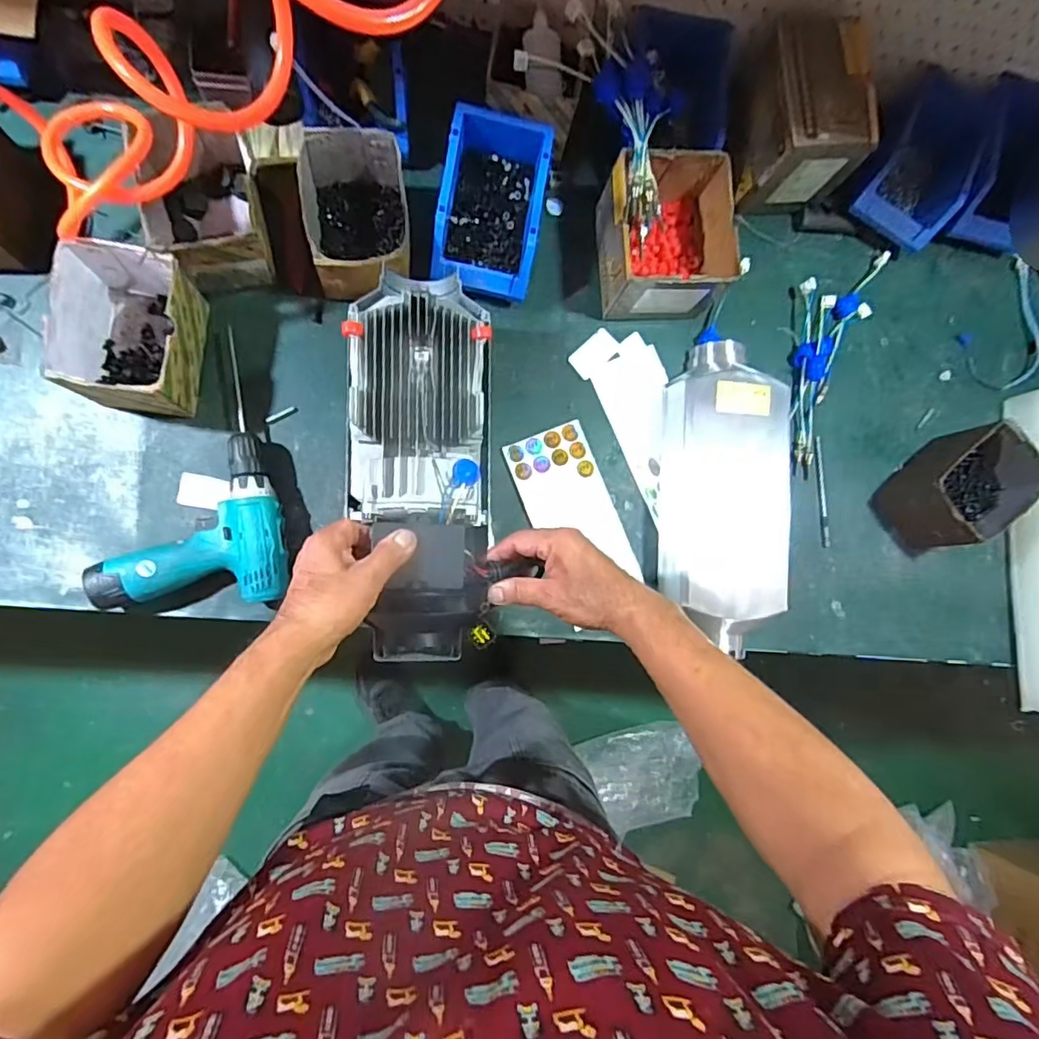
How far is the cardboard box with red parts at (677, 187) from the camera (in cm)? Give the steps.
Edge pixels: (668, 151), (668, 319)
Physical size ≈ 20.2 cm
Size in pixels = 319 - 151 = 168 px
Focal length ≈ 570 px
Depth = focal length × physical size / size in pixels = 570 × 20.2 / 168 = 68.5 cm
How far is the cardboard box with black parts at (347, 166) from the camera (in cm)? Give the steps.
Edge pixels: (332, 128), (353, 301)
Physical size ≈ 19.6 cm
Size in pixels = √((353 - 332)² + (301 - 128)²) = 174 px
Depth = focal length × physical size / size in pixels = 570 × 19.6 / 174 = 64.2 cm
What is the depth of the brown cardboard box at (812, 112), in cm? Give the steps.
Edge pixels: (794, 11), (794, 209)
Physical size ≈ 23.9 cm
Size in pixels = 209 - 11 = 198 px
Depth = focal length × physical size / size in pixels = 570 × 23.9 / 198 = 68.8 cm
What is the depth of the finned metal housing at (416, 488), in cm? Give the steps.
Edge pixels: (416, 280), (416, 661)
Physical size ≈ 35.3 cm
Size in pixels = 661 - 280 = 381 px
Depth = focal length × physical size / size in pixels = 570 × 35.3 / 381 = 52.8 cm
